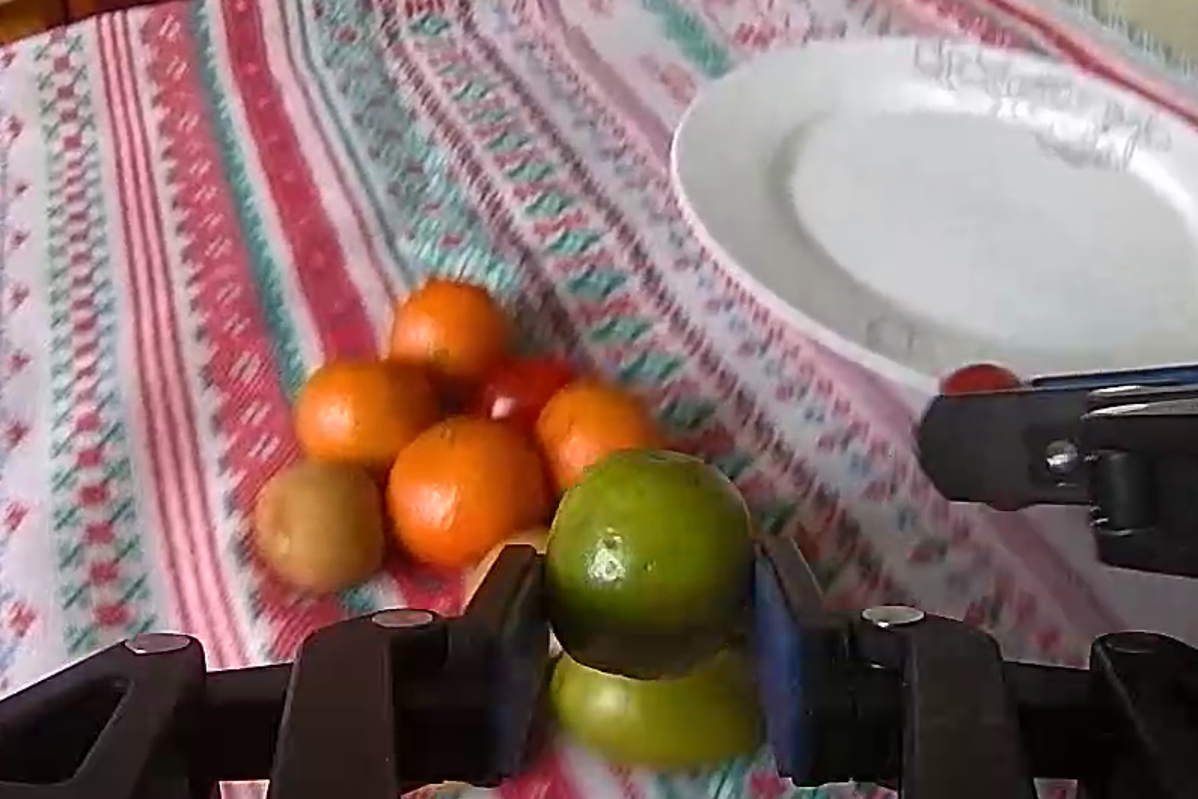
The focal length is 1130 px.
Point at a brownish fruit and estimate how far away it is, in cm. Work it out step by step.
Location: (321, 526)
Endpoints: (319, 460), (319, 596)
Size in pixels = 596 − 460 = 136 px
Actual size ≈ 2.7 cm
Distance from the camera = focal length × actual size ÷ size in pixels = 1130 × 2.7 ÷ 136 = 22.4 cm
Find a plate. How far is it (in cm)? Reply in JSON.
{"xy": [989, 210], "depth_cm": 33.6}
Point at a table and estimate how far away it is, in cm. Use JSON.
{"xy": [55, 240], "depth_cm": 30.4}
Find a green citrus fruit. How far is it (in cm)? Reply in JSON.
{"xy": [650, 560], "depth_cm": 13.9}
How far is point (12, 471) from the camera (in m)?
0.230
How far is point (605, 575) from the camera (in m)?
0.140
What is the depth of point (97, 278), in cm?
29.2
